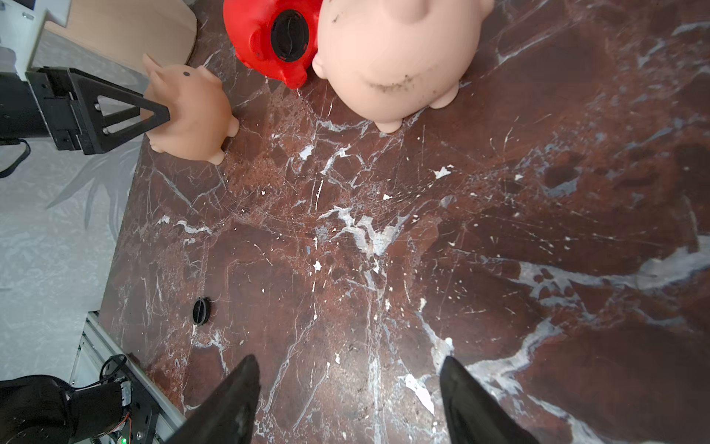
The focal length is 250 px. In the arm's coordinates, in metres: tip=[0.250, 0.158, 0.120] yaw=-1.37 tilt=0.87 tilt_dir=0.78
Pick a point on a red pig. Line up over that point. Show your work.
Red pig: at (265, 34)
Going straight down, the gripper lands at: (430, 327)
Offset right in the picture ≈ -0.122 m
Offset up in the picture ≈ 0.256 m
Picture right, in the arm's axes = (cos(yaw), sin(yaw)) = (cos(-1.37), sin(-1.37)) = (0.199, -0.980)
Picture up, in the arm's axes = (-sin(yaw), cos(yaw)) = (0.980, 0.199)
Move = offset right · picture right + offset up · picture up = -0.122 · (0.199, -0.980) + 0.256 · (0.980, 0.199) = (0.227, 0.171) m
Target = tip + move = (0.250, 0.158) + (0.227, 0.171) = (0.477, 0.329) m
Distance to move = √(0.227² + 0.171²) = 0.284 m
Lined up before the move (within 0.02 m)? 0.284 ≥ 0.02, so no
